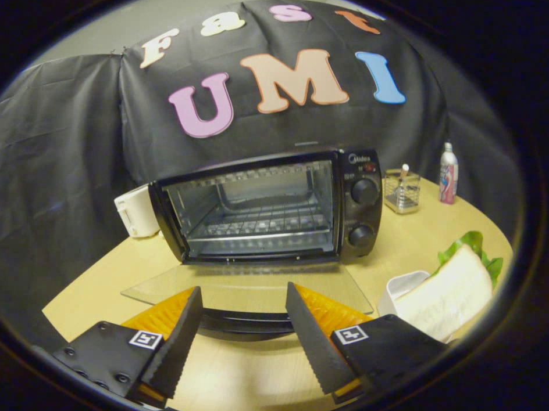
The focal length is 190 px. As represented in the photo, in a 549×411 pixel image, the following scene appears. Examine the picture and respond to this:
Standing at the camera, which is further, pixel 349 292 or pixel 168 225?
pixel 168 225

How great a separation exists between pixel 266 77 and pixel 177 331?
2.614 ft

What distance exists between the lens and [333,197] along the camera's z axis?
24.3 cm

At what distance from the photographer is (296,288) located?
129 millimetres

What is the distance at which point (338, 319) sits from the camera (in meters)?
0.085

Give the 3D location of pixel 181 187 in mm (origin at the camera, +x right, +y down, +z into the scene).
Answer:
(-138, -32, 260)

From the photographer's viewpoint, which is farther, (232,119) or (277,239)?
(232,119)

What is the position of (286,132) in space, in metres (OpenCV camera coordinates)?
(0.052, -0.311, 0.657)

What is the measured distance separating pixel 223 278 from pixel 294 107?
659 mm

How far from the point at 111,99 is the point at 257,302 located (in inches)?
47.25

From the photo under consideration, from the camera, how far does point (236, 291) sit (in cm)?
26.9

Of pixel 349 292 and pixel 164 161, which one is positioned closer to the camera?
pixel 349 292

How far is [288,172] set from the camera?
9.26 inches

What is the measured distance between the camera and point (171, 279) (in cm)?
30.7

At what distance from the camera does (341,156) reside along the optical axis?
0.212 meters

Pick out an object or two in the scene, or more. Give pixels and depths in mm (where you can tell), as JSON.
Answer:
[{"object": "round wooden table", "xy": [242, 375]}, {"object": "black toaster oven", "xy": [271, 206]}, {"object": "white dish", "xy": [402, 285]}, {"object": "slim bottle", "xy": [448, 173]}, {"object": "white appliance", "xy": [136, 211], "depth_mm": 457}, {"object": "wire basket", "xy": [402, 191]}]

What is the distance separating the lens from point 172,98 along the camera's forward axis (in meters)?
0.635

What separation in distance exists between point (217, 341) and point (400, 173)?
0.489 m
